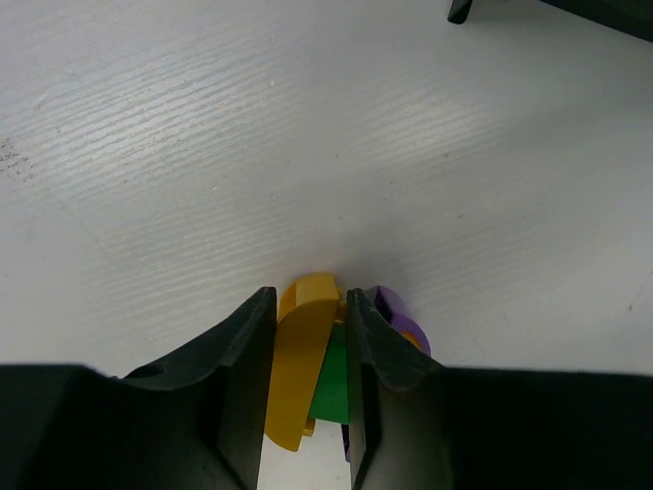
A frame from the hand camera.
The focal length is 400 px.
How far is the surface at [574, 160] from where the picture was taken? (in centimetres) 15.8 cm
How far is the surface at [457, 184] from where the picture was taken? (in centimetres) 15.8 cm
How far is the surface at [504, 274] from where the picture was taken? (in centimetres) 16.8 cm
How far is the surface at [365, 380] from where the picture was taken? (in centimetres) 6.7 cm
